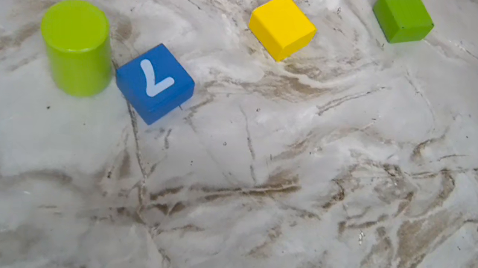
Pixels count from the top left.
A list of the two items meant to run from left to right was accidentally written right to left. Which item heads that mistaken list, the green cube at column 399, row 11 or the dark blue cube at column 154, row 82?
The green cube
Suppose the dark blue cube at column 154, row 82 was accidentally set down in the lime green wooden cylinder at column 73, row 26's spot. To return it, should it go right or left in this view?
Right
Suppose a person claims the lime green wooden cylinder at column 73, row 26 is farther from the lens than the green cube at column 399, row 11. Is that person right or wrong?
Wrong
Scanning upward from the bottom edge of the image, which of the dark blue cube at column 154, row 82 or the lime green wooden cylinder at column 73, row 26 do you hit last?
The lime green wooden cylinder
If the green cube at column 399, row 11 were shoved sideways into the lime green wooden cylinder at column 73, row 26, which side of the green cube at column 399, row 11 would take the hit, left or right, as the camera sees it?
Left
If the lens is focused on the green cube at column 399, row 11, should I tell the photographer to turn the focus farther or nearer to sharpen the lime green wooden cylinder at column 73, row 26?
Nearer
